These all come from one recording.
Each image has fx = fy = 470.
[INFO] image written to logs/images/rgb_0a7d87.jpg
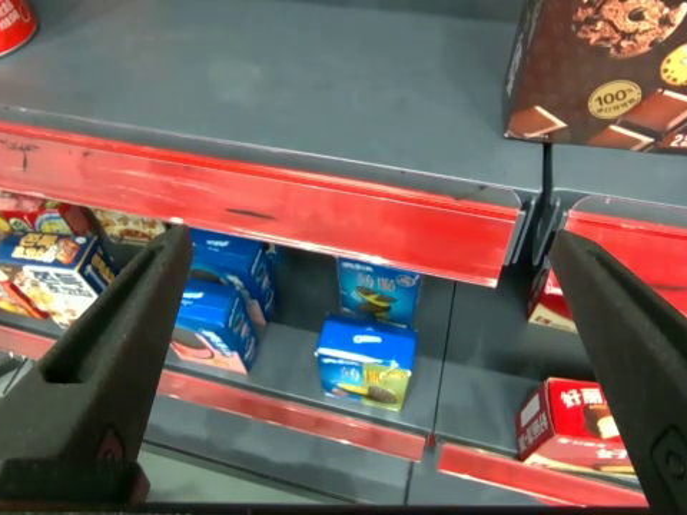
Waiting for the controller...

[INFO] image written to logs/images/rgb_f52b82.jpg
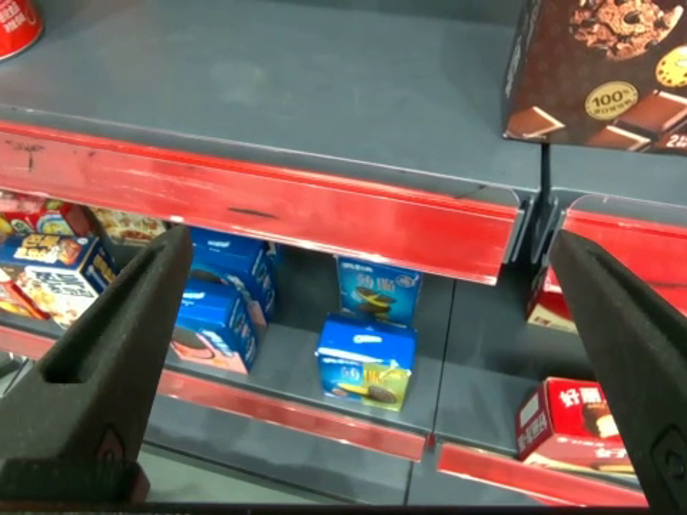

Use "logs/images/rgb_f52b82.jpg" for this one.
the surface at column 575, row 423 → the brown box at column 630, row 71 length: 0.364 m.
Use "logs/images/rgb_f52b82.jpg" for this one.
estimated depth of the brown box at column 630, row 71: 0.190 m.
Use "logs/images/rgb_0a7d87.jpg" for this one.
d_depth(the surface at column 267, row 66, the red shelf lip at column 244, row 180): 0.040 m.
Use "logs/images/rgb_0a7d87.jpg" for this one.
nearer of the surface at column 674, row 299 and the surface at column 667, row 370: The surface at column 667, row 370.
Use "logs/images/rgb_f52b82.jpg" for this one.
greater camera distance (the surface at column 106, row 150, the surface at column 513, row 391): The surface at column 513, row 391.
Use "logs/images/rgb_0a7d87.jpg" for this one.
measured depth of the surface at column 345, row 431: 0.571 m.
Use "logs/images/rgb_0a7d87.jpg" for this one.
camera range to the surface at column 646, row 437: 0.085 m.
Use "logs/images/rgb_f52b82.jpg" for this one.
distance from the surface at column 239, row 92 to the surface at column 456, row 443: 0.462 m.
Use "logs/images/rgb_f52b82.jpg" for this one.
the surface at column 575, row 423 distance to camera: 0.447 m.
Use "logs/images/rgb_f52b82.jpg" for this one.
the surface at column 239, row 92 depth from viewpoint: 0.262 m.
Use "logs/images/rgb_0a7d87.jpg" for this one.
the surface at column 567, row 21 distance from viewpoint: 0.177 m.
